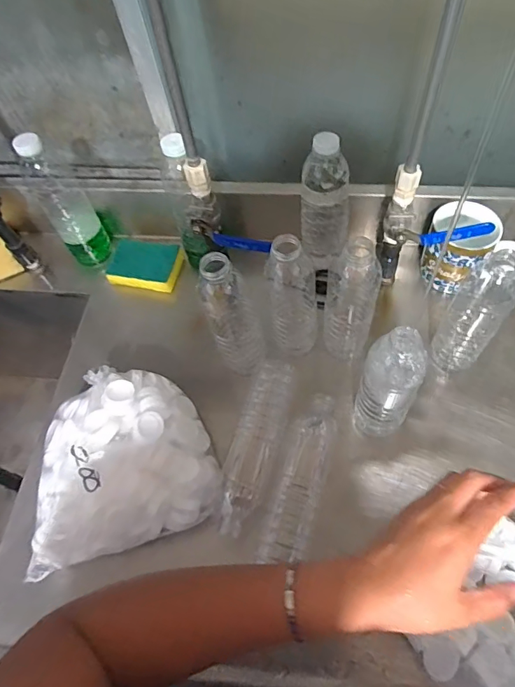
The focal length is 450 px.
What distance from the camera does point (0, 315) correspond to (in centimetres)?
116.6

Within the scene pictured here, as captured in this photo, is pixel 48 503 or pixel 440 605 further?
pixel 48 503

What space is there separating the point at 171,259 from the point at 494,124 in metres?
0.504

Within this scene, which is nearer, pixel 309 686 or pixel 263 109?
pixel 309 686

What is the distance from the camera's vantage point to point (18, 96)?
736mm

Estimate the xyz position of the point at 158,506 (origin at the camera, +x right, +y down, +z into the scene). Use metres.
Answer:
(-0.105, 0.175, 0.502)

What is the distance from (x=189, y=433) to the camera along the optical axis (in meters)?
0.542

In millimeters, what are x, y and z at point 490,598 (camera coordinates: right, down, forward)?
(159, 172, 297)

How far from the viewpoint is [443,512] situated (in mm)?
314

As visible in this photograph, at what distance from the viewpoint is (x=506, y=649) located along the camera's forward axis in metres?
0.428

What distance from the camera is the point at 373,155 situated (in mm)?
667

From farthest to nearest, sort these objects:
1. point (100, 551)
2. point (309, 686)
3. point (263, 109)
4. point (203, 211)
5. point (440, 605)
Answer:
point (263, 109) → point (203, 211) → point (100, 551) → point (309, 686) → point (440, 605)

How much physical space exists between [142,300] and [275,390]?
0.325 meters

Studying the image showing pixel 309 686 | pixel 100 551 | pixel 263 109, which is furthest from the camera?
pixel 263 109

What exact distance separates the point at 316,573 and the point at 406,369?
193 mm

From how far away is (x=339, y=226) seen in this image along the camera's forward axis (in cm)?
62.0

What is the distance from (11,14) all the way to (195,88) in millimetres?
253

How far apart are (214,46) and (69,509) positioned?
0.583m

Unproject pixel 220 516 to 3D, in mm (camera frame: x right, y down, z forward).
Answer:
(-40, 196, 523)

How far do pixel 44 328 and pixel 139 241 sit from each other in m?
0.688

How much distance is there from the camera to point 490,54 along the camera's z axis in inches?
22.20

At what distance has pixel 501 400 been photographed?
1.885 ft
